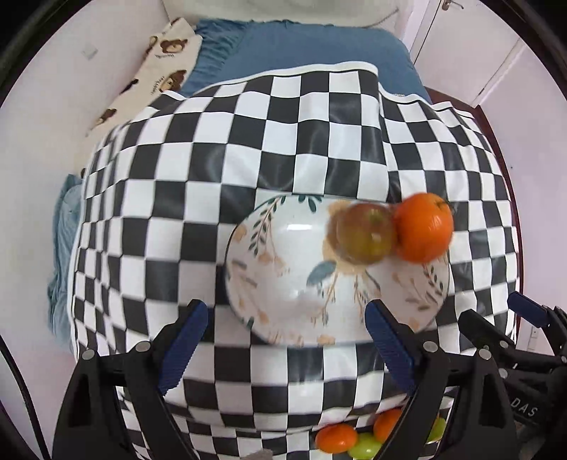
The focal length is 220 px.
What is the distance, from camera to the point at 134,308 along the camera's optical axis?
8.14 inches

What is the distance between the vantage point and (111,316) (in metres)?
0.226

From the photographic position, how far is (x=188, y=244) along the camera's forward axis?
0.715 ft

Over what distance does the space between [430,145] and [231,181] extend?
293mm

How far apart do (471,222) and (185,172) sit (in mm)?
385

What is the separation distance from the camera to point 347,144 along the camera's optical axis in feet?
0.744

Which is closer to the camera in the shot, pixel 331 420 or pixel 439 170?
pixel 331 420

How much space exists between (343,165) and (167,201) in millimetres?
200

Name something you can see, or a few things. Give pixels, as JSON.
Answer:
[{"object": "brownish apple", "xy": [365, 230]}, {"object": "orange", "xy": [424, 226]}, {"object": "checkered cloth", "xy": [248, 142]}, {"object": "floral plate", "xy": [284, 276]}]

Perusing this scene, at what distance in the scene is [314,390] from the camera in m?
0.211

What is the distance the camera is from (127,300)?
0.687 ft

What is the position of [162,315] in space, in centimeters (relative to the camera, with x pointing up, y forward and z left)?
(-8.5, 20.6, 13.9)

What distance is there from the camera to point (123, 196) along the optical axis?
0.217m

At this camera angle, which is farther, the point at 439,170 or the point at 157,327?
the point at 439,170

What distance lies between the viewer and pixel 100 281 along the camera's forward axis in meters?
0.240

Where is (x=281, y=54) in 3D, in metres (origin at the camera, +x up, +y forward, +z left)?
(0.777, 0.655, 0.016)

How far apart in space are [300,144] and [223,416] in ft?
1.133
